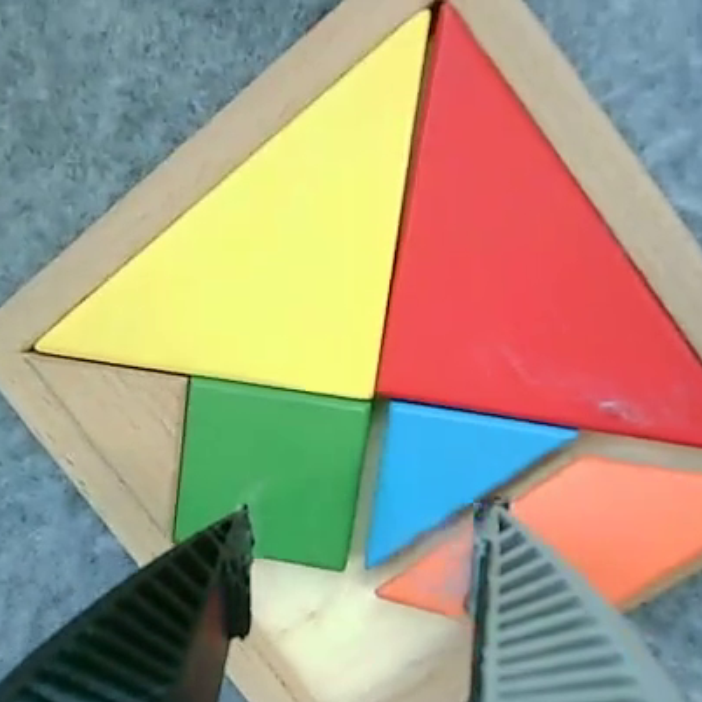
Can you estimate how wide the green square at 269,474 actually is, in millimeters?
35
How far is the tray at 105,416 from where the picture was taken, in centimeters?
15.7
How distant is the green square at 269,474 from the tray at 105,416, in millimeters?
35
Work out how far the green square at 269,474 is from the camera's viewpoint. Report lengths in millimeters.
153
